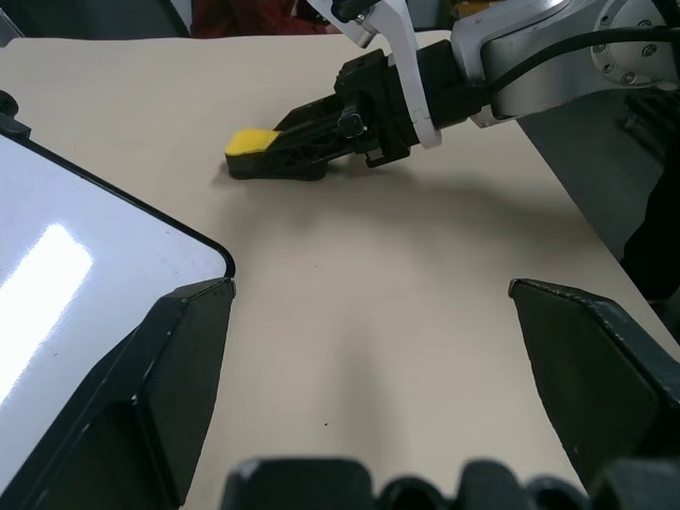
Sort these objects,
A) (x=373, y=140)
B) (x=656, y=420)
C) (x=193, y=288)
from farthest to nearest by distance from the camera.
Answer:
1. (x=373, y=140)
2. (x=193, y=288)
3. (x=656, y=420)

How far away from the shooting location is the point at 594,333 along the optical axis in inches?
2.76

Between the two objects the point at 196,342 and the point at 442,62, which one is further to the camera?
the point at 442,62

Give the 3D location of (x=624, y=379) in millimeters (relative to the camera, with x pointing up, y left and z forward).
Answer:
(-19, -44, 63)

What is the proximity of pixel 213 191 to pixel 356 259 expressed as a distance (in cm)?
11.2

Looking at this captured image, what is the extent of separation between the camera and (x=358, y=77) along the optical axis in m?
0.237

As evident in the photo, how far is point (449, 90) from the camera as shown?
22.7cm

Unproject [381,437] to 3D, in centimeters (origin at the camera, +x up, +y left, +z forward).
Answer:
(-7.4, -1.8, 17.3)

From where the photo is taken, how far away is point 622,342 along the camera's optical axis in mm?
65

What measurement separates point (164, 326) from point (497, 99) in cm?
22.3

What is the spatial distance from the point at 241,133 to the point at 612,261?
0.250 metres

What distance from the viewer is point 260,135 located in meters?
0.278

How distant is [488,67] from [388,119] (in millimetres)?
60

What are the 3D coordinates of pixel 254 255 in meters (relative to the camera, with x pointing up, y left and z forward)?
(0.002, 0.048, 0.241)

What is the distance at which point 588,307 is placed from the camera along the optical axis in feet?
0.243

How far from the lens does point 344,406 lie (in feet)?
0.595

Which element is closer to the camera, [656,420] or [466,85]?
[656,420]

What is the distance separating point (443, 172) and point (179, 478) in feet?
0.872

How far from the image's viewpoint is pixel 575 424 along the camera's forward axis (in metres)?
0.076

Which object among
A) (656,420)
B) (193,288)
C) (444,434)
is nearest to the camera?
(656,420)

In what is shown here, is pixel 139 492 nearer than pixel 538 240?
Yes

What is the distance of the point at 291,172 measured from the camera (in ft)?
0.911
